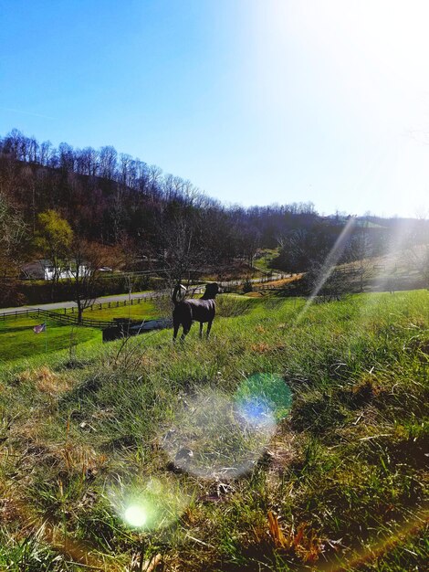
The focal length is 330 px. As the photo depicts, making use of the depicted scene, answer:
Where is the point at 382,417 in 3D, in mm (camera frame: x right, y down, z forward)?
(1216, 946, 2393)

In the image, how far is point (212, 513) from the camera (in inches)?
74.5

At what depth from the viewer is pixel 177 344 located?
738 cm

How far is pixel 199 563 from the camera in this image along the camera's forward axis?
1.60 meters

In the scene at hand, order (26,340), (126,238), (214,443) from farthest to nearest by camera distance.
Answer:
(126,238), (26,340), (214,443)

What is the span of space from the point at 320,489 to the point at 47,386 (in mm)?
4555

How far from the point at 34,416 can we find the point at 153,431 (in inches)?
71.5

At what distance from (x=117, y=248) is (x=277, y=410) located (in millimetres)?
59393

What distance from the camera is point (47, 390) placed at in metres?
4.98

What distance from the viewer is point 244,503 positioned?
194cm

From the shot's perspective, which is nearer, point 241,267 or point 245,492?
point 245,492

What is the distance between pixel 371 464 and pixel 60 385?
4669 mm

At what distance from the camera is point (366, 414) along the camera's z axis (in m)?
2.54

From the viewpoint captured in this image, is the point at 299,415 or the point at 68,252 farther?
the point at 68,252

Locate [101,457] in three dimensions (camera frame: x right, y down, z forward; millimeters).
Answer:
(-903, 1371, 2654)

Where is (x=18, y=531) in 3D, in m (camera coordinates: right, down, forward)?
(-1.12, 1.40, 1.89)

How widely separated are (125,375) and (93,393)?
1.99 feet

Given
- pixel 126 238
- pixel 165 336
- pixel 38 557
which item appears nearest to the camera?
pixel 38 557

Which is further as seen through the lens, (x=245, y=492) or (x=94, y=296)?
(x=94, y=296)

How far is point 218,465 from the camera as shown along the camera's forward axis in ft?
8.01

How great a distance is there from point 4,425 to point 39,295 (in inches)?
2014

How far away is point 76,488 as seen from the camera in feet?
7.36

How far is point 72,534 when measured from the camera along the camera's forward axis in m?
1.86
